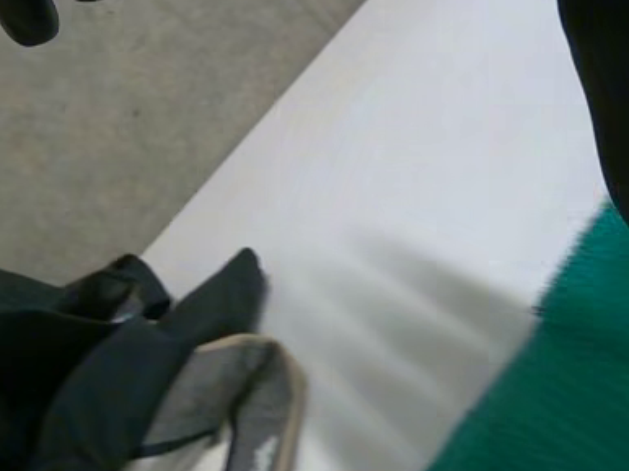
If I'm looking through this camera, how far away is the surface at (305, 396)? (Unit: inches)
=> about 11.7 in
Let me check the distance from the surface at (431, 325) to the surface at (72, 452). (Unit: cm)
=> about 16.1 cm
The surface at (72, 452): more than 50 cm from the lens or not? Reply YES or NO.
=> NO
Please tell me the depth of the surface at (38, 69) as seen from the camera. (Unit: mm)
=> about 567 mm
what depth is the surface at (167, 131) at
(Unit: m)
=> about 0.627 m
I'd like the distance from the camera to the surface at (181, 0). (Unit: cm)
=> about 60.1 cm
